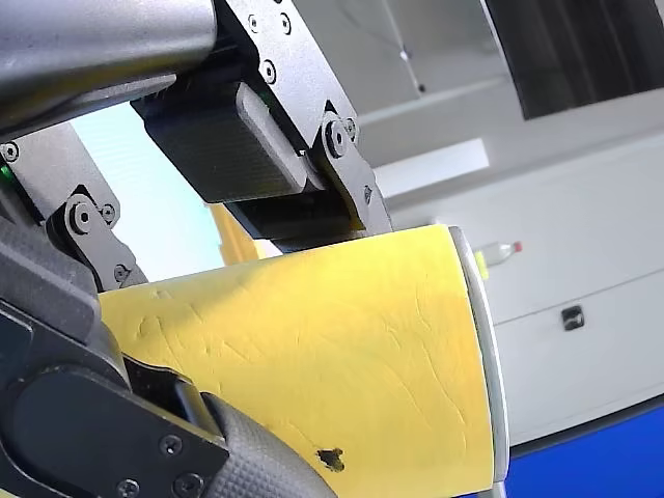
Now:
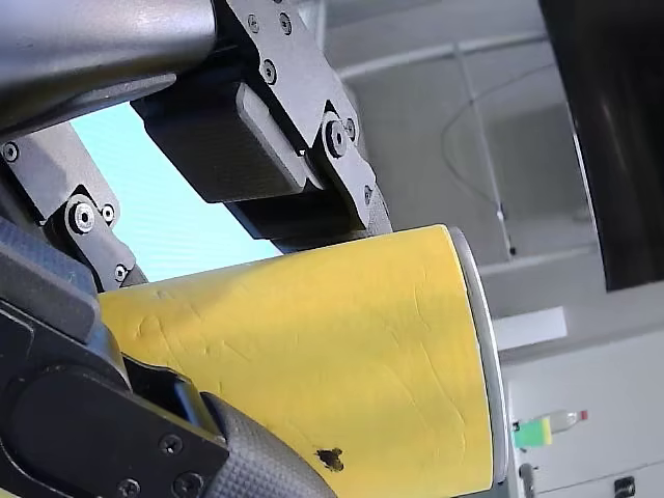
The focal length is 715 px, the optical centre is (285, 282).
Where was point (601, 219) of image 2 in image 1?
[510, 53]
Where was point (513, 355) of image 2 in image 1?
[436, 189]
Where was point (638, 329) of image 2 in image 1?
[563, 156]
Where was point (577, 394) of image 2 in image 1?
[508, 225]
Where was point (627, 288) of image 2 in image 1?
[546, 116]
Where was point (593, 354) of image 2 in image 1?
[519, 183]
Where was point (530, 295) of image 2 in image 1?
[445, 129]
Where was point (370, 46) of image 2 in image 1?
out of view
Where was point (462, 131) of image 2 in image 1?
out of view
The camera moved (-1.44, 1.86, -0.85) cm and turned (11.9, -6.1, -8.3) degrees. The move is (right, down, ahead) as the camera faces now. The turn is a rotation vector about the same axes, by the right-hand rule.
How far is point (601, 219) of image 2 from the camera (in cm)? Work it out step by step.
Same point in image 1: (510, 53)
Lens distortion: too large to triangulate
Depth by eye ≈ 216.7 cm
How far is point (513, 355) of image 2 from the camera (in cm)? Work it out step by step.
Same point in image 1: (436, 189)
Lens distortion: too large to triangulate
Depth by eye ≈ 241.1 cm
